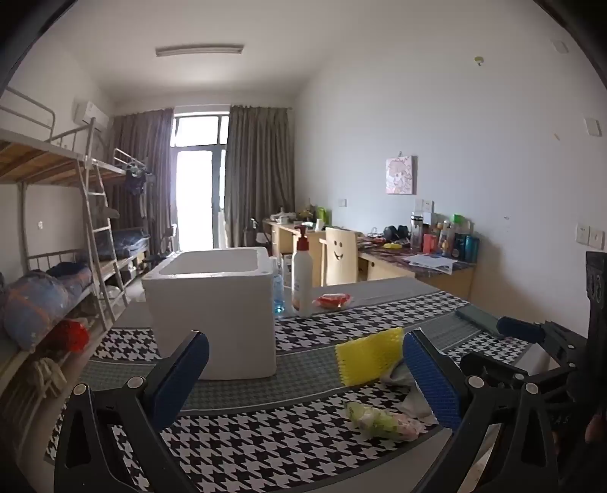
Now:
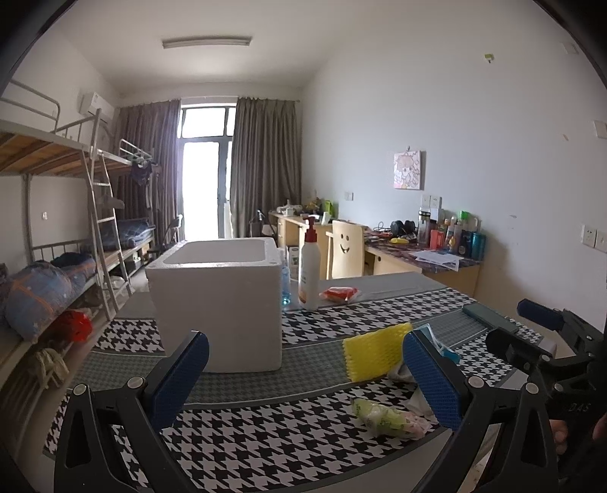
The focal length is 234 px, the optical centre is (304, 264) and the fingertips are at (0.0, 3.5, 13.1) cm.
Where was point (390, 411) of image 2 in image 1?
[383, 413]
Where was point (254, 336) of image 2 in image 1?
[248, 343]
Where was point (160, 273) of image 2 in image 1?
[156, 283]
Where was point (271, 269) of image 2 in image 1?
[264, 278]
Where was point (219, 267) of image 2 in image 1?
[212, 277]
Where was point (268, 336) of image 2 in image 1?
[262, 342]
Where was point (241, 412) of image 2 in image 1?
[238, 417]
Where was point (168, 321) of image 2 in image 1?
[165, 329]
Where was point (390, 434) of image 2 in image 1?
[383, 436]
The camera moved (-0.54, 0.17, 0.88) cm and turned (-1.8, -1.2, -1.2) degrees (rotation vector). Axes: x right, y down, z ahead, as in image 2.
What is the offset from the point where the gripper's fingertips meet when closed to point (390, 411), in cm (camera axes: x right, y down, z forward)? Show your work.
In image 1: (383, 413)
Lens distortion: too large to triangulate
Estimated depth ~ 19.9 cm
Right of the camera ~ 9.0 cm
Down from the camera ~ 15.5 cm
Offset = (right, down, depth) - fingertips = (9.0, 15.5, 19.9) - (0.0, 3.5, 13.1) = (9.0, 12.0, 6.8) cm
Between the fingers? no
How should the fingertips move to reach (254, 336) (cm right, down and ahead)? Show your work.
In image 1: (248, 343)
Lens distortion: small
Without the rotation = (248, 343) rotated by (1.8, 1.2, 1.2) degrees = (252, 333)
Disparity in y = 333 - 336 = -3 px, too small to triangulate
Estimated depth ~ 28.7 cm
Right of the camera ~ -6.5 cm
Down from the camera ~ 9.3 cm
Offset = (right, down, depth) - fingertips = (-6.5, 9.3, 28.7) - (0.0, 3.5, 13.1) = (-6.5, 5.8, 15.6) cm
Between the fingers? no
